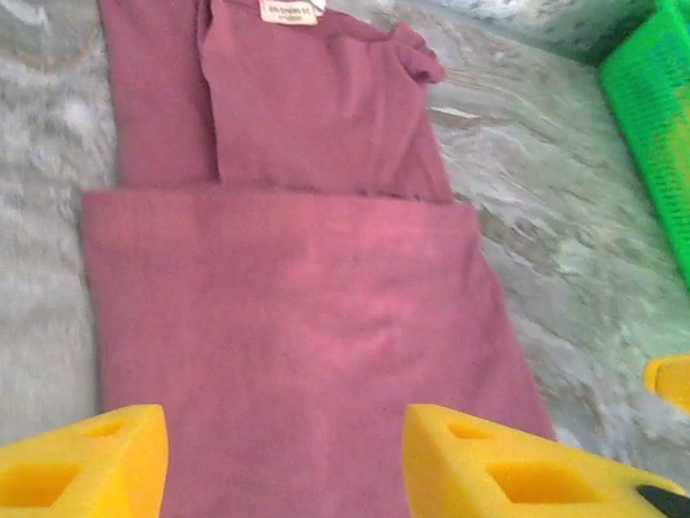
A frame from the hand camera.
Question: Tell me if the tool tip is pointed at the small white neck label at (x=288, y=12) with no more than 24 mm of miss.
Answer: no

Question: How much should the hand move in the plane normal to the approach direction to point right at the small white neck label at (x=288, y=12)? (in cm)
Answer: right: 0.3 cm, up: 5.5 cm

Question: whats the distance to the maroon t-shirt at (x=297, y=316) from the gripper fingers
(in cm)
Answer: about 19.1 cm

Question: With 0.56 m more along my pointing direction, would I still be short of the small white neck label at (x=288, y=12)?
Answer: no

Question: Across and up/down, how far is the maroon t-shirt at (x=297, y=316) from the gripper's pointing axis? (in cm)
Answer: right: 0.8 cm, down: 8.9 cm

